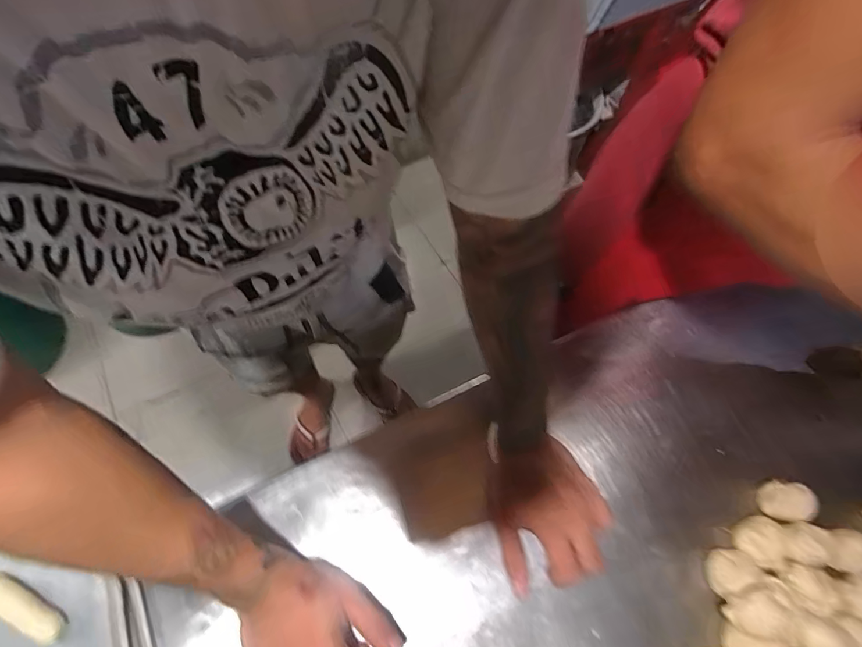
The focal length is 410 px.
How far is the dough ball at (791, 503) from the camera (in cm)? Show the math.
Opposite edges: (755, 497), (819, 506)
Physical span ≈ 6.7 cm
Apparent span = √((819 − 755)² + (506 − 497)²) = 65 px
Distance = focal length × physical span / apparent span = 410 × 6.7 / 65 = 42.3 cm
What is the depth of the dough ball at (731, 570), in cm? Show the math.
Opposite edges: (708, 585), (754, 561)
Physical span ≈ 5.0 cm
Apparent span = √((754 − 708)² + (585 − 561)²) = 52 px
Distance = focal length × physical span / apparent span = 410 × 5.0 / 52 = 39.4 cm
